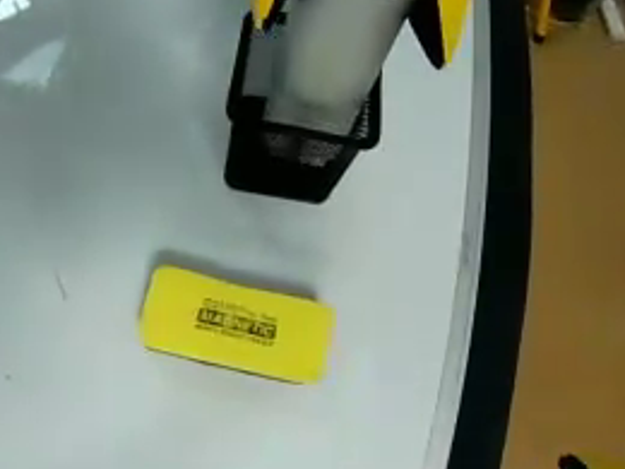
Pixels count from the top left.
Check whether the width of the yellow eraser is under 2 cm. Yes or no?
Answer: no
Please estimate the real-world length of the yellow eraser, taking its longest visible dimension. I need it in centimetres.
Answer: 10.8
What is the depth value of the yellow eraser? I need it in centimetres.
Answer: 28.5
